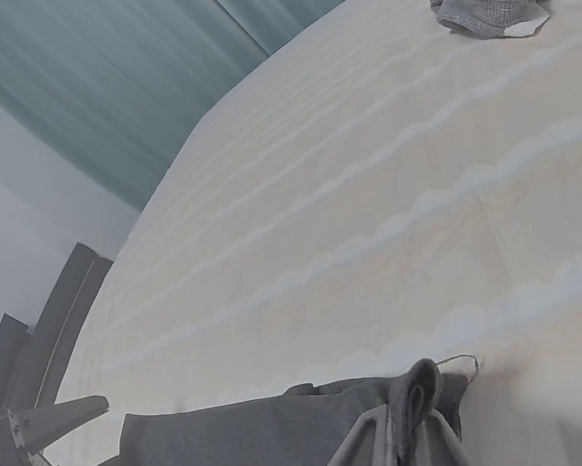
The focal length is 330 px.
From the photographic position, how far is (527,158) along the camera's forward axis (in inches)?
5.28

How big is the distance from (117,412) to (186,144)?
3.504ft

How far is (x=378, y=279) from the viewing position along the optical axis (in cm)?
16.9

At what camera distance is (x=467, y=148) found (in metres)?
0.170

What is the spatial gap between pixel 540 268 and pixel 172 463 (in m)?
0.245

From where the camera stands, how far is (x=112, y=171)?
2.328 metres

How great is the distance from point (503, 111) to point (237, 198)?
31.1 centimetres

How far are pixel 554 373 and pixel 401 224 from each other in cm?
11.3

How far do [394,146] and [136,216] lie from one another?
105.05 inches

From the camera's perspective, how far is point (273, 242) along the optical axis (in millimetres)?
277

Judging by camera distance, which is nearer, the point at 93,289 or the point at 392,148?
the point at 392,148

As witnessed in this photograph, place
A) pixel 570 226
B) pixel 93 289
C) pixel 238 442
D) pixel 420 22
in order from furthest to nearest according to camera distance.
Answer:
pixel 93 289
pixel 420 22
pixel 238 442
pixel 570 226

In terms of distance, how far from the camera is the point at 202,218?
47.2 centimetres

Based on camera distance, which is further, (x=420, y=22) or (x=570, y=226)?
(x=420, y=22)

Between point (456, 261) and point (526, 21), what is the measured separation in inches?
8.49

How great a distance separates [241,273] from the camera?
0.291 metres

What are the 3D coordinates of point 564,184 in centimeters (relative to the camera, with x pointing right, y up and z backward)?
(12.0, 2.4, -11.1)

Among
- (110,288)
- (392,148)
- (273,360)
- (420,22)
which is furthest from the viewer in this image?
(110,288)

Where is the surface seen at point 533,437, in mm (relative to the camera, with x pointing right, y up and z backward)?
(75, -69, -76)

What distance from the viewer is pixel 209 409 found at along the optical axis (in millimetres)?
199

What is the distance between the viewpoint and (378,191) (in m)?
0.210

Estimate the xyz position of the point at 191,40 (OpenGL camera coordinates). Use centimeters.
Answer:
(-52.4, 90.8, -148.7)

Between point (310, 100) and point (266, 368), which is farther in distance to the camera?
point (310, 100)
